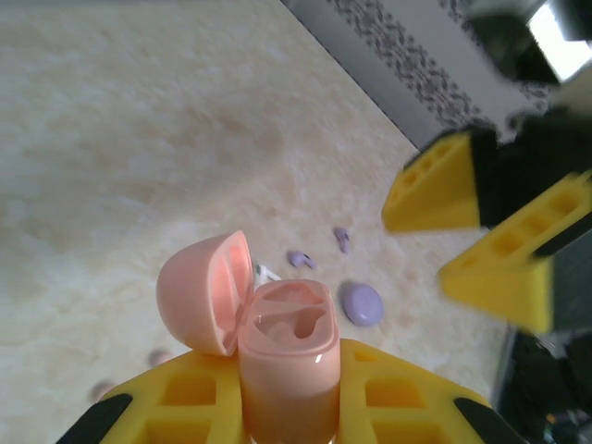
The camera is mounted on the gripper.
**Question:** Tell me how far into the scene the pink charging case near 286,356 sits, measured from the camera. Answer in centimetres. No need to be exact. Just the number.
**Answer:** 6

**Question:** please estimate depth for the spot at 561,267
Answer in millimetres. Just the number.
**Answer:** 120

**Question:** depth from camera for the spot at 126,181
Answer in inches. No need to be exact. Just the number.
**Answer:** 14

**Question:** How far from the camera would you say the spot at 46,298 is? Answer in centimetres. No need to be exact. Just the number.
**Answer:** 27

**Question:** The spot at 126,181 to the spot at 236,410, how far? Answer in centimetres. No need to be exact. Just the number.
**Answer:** 34

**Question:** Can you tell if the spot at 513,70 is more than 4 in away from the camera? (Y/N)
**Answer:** Y

